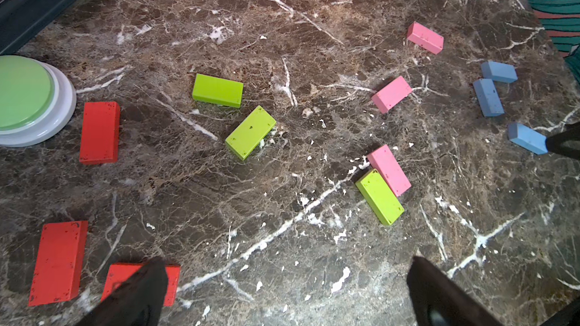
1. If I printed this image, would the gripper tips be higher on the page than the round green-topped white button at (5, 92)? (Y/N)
N.
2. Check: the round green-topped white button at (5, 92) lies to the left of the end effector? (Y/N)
Y
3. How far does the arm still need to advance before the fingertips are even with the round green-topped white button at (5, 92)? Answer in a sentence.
The remaining forward travel before the fingers are even with the round green-topped white button at (5, 92) is 0.161 m.
